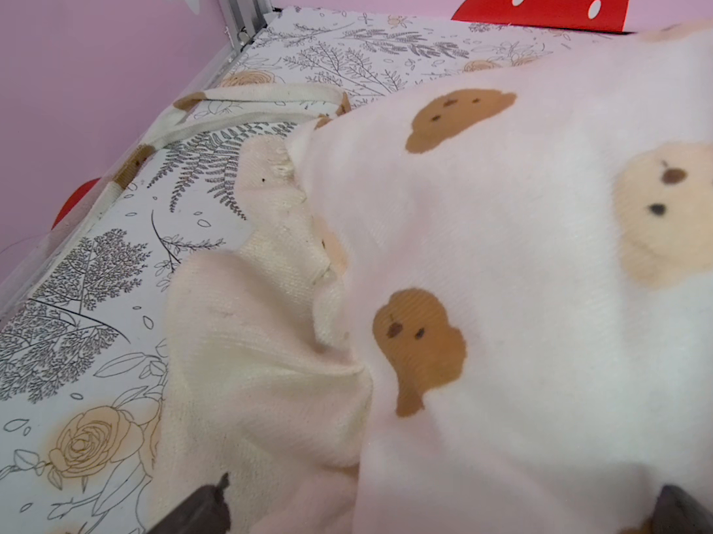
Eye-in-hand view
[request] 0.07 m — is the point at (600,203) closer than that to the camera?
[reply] nope
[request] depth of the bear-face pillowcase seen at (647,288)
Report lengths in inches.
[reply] 3.4
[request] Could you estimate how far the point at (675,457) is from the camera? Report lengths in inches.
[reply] 3.1
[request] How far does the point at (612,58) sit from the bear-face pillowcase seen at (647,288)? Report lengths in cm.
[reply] 7.0
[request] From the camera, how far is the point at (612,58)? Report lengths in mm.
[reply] 114
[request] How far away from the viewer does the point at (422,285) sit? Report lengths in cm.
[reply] 12.4
